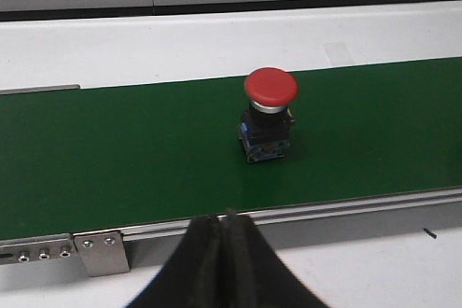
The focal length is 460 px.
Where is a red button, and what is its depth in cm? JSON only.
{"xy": [272, 87], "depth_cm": 32.2}
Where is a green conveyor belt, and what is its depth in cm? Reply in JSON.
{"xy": [77, 161], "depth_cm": 36.9}
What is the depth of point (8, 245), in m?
0.318
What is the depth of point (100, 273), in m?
0.374
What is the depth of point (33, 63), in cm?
53.7
